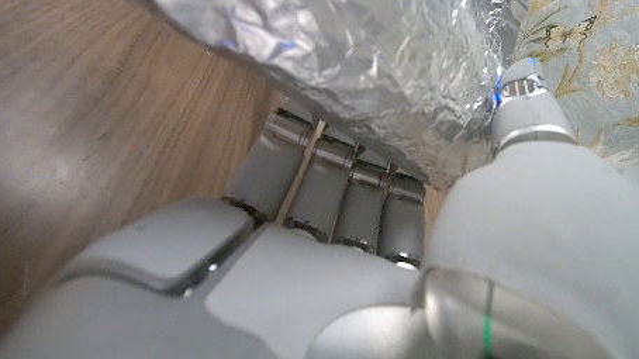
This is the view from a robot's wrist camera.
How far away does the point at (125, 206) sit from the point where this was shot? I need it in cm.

The camera is 20.7 cm from the point at (125, 206).

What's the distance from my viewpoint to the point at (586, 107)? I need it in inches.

16.5 in from the camera.

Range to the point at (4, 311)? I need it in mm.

Close to 154 mm.

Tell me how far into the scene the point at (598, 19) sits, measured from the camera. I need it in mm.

The depth is 441 mm.

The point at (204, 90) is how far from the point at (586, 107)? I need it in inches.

My estimate is 20.8 in.

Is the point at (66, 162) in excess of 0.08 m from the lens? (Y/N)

Y.

